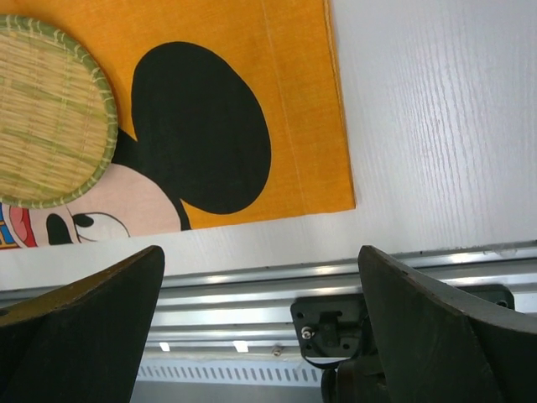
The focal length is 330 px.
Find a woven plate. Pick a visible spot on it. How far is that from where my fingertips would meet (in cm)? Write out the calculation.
Where the fingertips would meet: pixel (260, 249), depth ≈ 14.9 cm
Woven plate: pixel (59, 117), depth ≈ 34.0 cm
Forward = object depth - fingertip depth = 34.0 - 14.9 = 19.1 cm
Right of the fingertips ≈ -21.5 cm
Down from the fingertips ≈ -11.1 cm
Distance = √(forward² + right² + down²) = √(19.1² + (-21.5)² + (-11.1)²) = 30.8 cm
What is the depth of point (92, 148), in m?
0.335
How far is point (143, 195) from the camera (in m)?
0.350
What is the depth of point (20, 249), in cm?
43.7
